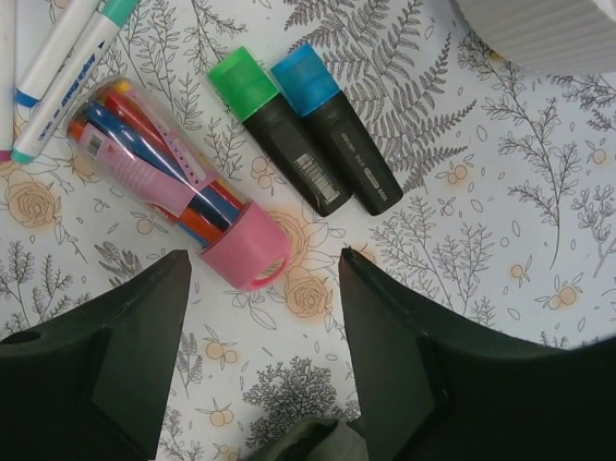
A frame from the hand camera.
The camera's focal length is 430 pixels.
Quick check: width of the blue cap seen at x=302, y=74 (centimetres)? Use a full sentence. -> A grasp on the blue cap seen at x=302, y=74 requires a jaw opening of about 2.6 cm.
